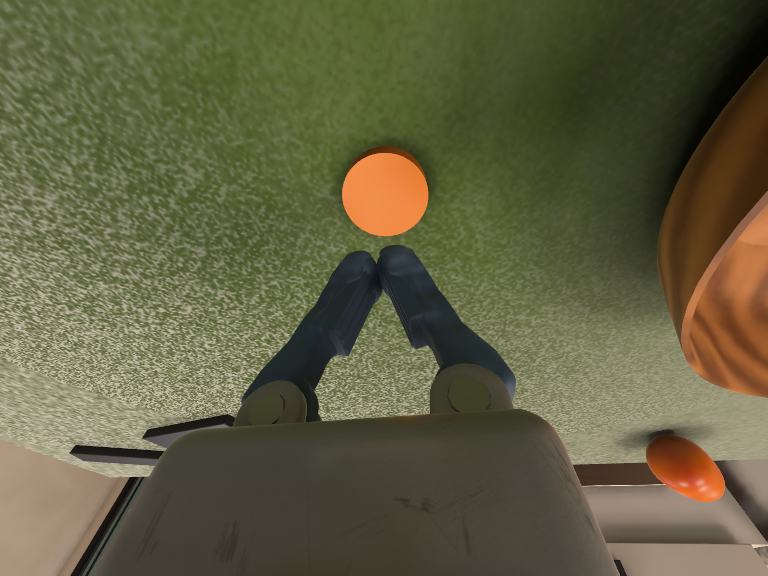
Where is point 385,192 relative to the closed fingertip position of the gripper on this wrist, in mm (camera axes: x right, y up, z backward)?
(2, 52, -54)

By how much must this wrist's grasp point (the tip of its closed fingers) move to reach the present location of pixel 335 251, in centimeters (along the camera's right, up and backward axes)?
(-3.8, 2.1, -10.3)

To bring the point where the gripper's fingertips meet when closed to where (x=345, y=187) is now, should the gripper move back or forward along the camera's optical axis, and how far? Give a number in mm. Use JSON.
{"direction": "forward", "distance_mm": 53}

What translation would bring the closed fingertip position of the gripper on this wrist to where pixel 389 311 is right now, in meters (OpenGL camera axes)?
(0.007, -0.032, -0.149)

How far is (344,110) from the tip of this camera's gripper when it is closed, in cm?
10.3

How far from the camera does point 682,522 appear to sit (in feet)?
2.170

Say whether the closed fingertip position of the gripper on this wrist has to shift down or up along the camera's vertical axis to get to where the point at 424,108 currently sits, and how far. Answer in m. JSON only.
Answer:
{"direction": "up", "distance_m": 0.094}

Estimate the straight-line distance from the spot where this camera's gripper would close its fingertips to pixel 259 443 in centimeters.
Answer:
8.5

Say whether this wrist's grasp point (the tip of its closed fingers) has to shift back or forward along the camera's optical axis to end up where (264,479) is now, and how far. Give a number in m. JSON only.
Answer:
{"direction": "back", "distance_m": 0.079}

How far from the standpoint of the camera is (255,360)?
1.101 feet

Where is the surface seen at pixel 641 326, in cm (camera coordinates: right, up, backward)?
(25.8, -3.9, -27.6)

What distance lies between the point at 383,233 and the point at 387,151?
5.4 cm

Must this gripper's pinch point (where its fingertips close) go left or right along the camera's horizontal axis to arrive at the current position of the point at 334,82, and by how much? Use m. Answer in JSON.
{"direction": "left", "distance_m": 0.026}

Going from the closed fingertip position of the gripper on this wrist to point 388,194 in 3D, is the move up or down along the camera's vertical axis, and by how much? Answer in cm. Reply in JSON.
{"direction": "up", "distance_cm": 5.1}

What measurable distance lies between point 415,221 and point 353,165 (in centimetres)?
5.4

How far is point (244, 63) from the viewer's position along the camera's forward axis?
0.147 m

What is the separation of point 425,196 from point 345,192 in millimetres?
52

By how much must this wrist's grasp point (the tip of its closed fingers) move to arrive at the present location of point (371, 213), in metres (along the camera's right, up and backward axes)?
(-0.007, 0.041, -0.064)

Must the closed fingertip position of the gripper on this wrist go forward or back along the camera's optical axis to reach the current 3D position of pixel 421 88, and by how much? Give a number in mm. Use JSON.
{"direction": "forward", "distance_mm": 29}

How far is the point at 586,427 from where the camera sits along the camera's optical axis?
0.438 metres
